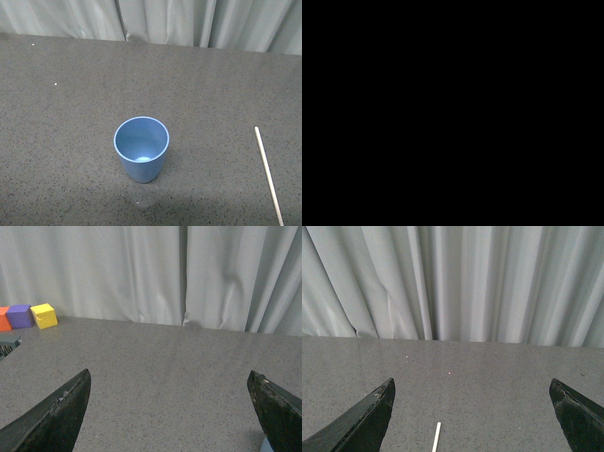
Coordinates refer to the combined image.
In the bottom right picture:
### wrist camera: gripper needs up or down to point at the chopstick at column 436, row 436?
down

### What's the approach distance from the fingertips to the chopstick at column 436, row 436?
roughly 14.8 cm

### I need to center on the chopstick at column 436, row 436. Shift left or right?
left

